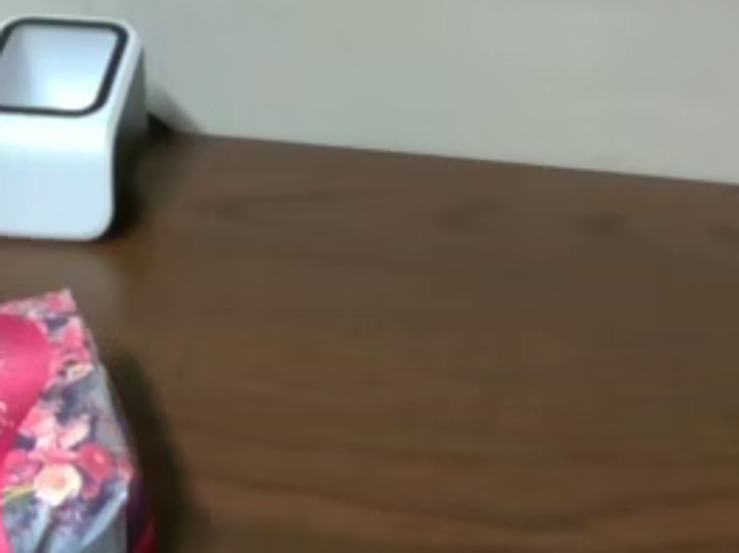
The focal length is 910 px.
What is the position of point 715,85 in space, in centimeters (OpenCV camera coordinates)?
(22.1, -12.2, 57.8)

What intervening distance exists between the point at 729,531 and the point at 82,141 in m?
0.347

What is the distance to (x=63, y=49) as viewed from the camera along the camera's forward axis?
1.680ft

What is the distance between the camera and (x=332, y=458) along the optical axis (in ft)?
1.167

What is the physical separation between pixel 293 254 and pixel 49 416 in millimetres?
228

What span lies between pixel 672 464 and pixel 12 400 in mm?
249

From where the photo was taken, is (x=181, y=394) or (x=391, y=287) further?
(x=391, y=287)

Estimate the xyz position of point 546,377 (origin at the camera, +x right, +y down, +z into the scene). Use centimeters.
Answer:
(8.0, 4.6, 41.0)

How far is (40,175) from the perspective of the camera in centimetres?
46.7

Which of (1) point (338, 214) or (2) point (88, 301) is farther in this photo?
(1) point (338, 214)

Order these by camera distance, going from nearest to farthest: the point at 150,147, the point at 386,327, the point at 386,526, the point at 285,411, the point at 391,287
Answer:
the point at 386,526
the point at 285,411
the point at 386,327
the point at 391,287
the point at 150,147

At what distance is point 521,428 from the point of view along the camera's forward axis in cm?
37.8

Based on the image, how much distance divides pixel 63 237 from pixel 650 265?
31.9 cm

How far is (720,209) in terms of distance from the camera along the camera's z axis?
1.888 feet

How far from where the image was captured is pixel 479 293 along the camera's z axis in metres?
0.470

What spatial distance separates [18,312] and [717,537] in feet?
0.879

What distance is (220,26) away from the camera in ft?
1.938

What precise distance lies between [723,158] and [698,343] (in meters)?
0.211

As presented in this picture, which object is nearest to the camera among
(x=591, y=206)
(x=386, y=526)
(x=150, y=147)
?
(x=386, y=526)

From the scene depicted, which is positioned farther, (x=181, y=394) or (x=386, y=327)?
(x=386, y=327)

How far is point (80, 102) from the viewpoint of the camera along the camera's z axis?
487 mm

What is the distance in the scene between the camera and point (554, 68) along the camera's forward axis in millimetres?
583

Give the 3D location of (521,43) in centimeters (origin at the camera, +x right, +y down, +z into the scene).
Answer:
(9.6, -14.7, 57.8)
